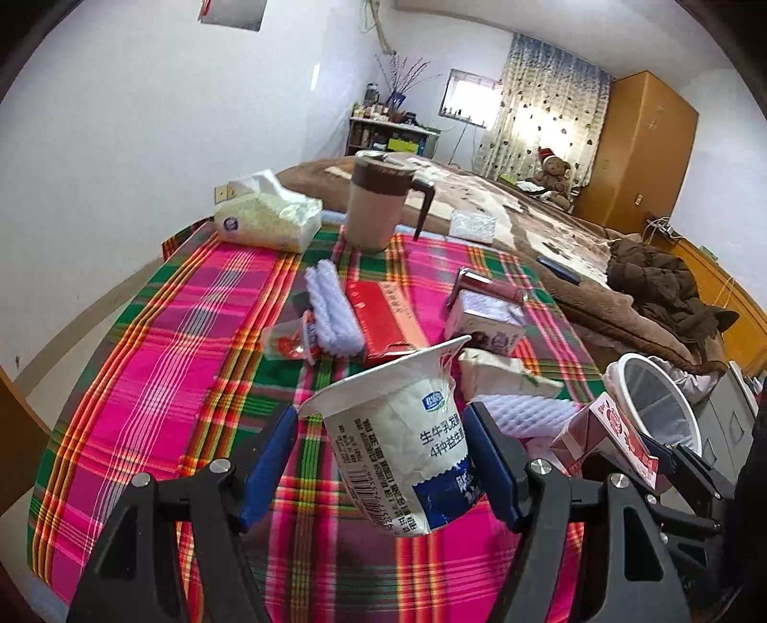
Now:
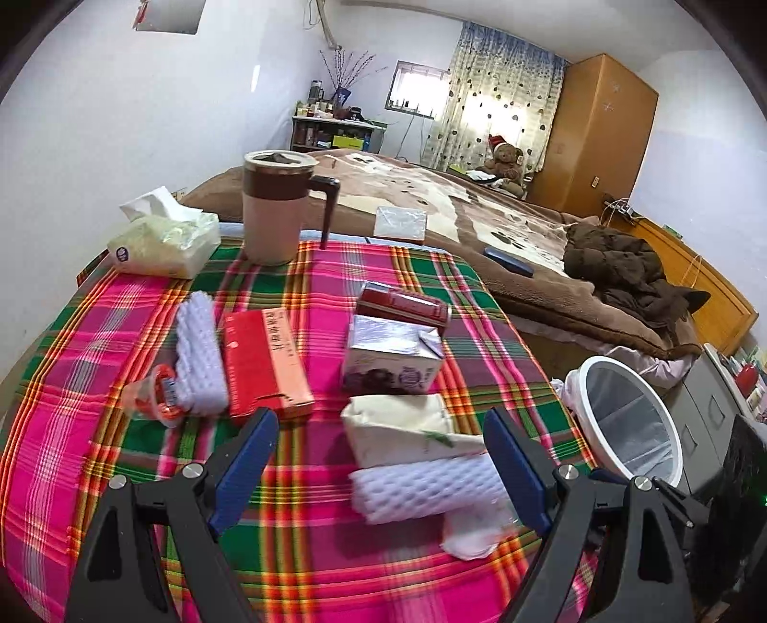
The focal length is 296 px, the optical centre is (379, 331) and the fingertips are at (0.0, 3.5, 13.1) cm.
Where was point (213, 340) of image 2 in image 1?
[344, 299]
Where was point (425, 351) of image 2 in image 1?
[514, 320]
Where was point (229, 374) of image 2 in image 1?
[363, 325]
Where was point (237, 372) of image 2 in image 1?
[368, 325]
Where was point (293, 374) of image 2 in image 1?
[415, 330]
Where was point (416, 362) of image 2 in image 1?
[507, 328]
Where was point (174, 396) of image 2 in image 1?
[316, 338]
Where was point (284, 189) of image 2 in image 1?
[391, 186]
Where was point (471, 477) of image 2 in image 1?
[550, 409]
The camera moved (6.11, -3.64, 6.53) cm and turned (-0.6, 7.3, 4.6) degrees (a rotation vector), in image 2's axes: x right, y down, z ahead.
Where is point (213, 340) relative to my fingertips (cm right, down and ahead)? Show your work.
In image 1: (344, 299)
Lens distortion: too large to triangulate
Estimated depth ≈ 20.8 cm
Right of the camera ≈ -13.1 cm
Down from the camera ≈ 0.7 cm
From the fingertips = (right, down, depth) − fingertips = (-13.1, 0.7, 20.8) − (0.0, 3.5, 13.1) = (-13.1, -2.8, 7.7) cm
If I closed now, would that point be between the fingertips? no
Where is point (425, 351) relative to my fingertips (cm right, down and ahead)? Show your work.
In image 1: (514, 320)
Lens distortion: too large to triangulate
Estimated depth ≈ 21.5 cm
Right of the camera = (x − centre x) × depth / focal length = (425 − 379) × 21.5 / 296 = 3.3 cm
Down from the camera = (y − centre y) × depth / focal length = (351 − 331) × 21.5 / 296 = 1.5 cm
From the fingertips = (right, down, depth) − fingertips = (3.3, 1.5, 21.5) − (0.0, 3.5, 13.1) = (3.3, -2.0, 8.4) cm
If I closed now, would that point be between the fingertips? no
